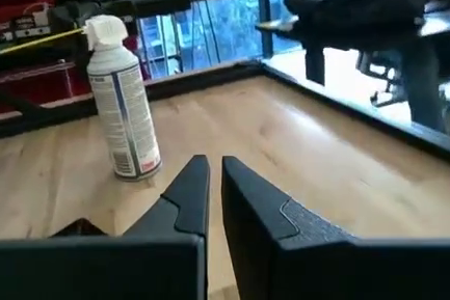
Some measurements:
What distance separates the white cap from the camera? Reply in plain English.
The white cap appears at a camera distance of 40.2 cm.

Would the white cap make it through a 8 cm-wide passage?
Yes

